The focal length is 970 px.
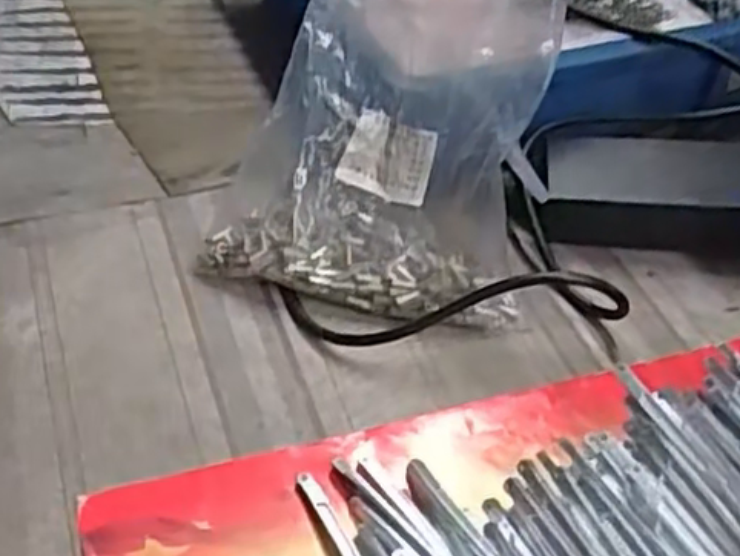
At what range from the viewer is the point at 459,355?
478 millimetres

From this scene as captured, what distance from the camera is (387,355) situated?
47.2 centimetres

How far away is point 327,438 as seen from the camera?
0.437 m

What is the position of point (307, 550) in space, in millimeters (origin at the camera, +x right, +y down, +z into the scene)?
(-25, 111, 394)

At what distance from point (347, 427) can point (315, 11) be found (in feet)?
0.714

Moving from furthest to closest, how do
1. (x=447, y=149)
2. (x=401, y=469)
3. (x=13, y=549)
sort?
(x=447, y=149) > (x=401, y=469) > (x=13, y=549)

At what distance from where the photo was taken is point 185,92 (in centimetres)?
61.6

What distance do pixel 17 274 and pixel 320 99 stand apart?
0.177 metres

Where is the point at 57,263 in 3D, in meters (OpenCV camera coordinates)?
(-0.160, -0.007, 0.494)

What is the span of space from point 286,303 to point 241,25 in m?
0.270

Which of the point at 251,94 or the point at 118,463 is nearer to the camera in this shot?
the point at 118,463

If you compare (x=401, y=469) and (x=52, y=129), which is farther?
(x=52, y=129)

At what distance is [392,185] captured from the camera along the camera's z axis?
49.5 centimetres

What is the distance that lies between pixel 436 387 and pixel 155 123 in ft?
0.828

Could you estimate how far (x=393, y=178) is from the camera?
494mm

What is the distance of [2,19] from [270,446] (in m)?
0.393

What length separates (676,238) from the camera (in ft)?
1.747

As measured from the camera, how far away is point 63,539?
390 mm

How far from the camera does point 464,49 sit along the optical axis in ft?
1.613

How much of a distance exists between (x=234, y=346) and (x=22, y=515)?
0.125m

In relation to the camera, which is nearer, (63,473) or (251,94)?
(63,473)

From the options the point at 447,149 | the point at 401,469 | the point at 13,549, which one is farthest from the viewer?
the point at 447,149

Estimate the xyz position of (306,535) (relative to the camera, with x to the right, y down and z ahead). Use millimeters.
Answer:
(-26, 106, 399)
